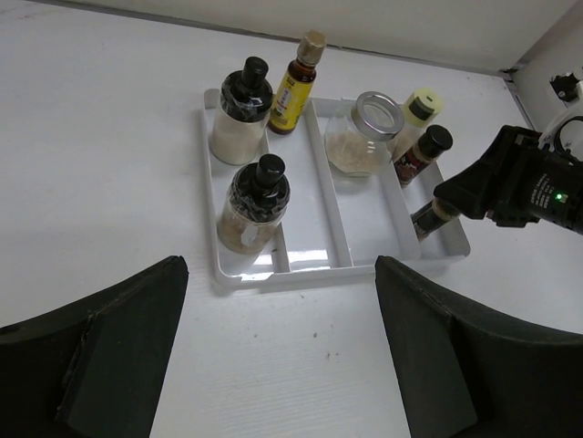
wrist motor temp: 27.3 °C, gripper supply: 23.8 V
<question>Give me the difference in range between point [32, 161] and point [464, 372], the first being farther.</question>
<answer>about 32.0 cm</answer>
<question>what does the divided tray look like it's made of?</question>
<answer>It looks like white plastic.</answer>
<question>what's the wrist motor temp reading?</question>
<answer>The wrist motor temp is 27.3 °C.</answer>
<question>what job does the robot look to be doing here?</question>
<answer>Sorting condiment containers in a tray</answer>
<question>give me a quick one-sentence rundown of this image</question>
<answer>A white divided tray on a white surface holds several bottles and jars, with a black gripper reaching in from the right and two dark fingers in the foreground.</answer>
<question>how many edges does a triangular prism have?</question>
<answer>A triangular prism has 9 edges.</answer>
